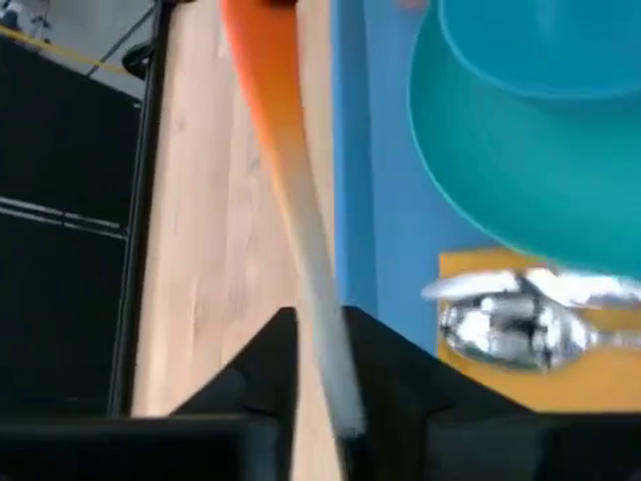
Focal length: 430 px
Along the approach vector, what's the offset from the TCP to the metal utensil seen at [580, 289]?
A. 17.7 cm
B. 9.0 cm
B
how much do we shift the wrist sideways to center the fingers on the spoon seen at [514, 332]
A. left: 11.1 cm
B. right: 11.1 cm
B
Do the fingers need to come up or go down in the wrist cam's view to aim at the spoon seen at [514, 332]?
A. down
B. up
A
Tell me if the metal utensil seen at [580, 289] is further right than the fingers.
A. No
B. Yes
B
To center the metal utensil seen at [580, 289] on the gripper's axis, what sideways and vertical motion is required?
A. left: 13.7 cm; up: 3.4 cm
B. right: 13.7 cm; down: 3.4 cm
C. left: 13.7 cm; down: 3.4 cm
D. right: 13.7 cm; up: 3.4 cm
B
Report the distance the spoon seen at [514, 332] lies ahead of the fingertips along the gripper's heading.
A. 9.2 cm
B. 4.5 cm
A
